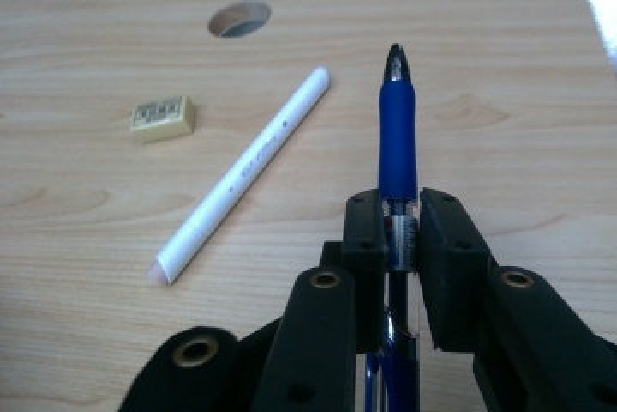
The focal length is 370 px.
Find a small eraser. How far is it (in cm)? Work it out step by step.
Position in the image: (161, 119)
Edges: (158, 101), (166, 138)
Size in pixels = sqrt((166 - 158)^2 + (138 - 101)^2) = 38 px
Real size ≈ 2.3 cm
Distance = focal length * real size / size in pixels = 370 * 2.3 / 38 = 22.4 cm
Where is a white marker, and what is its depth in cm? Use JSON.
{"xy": [197, 227], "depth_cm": 17.4}
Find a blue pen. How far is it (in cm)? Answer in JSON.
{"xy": [396, 359], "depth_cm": 8.5}
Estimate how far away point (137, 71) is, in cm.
26.4
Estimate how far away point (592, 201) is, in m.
0.169
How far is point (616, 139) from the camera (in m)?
0.186
